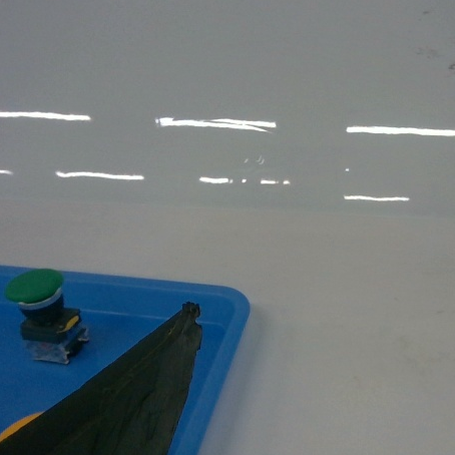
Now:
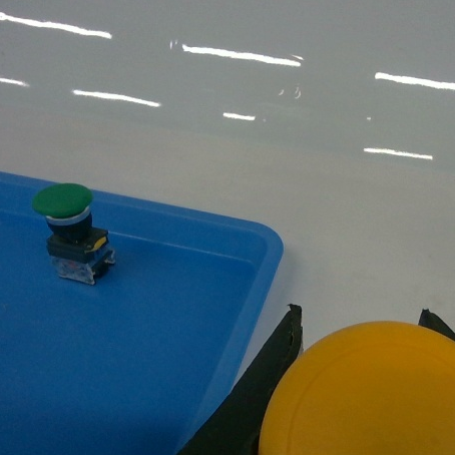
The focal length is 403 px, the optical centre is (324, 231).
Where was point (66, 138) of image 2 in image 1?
[43, 224]
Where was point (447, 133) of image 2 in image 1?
[403, 181]
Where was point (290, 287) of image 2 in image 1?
[259, 344]
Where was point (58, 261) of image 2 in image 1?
[32, 344]
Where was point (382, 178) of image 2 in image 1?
[347, 229]
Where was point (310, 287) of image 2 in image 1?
[279, 342]
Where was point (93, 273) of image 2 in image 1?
[67, 352]
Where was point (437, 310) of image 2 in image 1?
[405, 350]
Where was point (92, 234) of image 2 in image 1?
[64, 314]
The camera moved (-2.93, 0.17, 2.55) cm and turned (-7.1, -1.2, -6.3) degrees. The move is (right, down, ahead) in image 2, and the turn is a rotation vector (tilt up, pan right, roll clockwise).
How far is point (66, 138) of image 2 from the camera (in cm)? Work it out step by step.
Same point in image 1: (43, 224)
Lens distortion: small
Without the rotation = (43, 224) rotated by (7.1, 1.2, 6.3) degrees = (57, 144)
Shift in x = 57 - 66 = -9 px, too small to triangulate
Depth by eye ≈ 51.8 cm
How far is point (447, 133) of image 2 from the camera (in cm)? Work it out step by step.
Same point in image 1: (403, 181)
Lens distortion: small
Without the rotation = (403, 181) rotated by (7.1, 1.2, 6.3) degrees = (422, 139)
Shift in x = 422 - 447 = -25 px
Pixels from centre = 422 - 324 = 98 px
Depth = (focal length × move right - pixels from centre × move ahead) / shift = (403 × (-2.93) - 98 × 2.55) / (-25) = (-1180.79 - 249.9) / (-25) = -1430.69 / (-25) = 57.2 cm
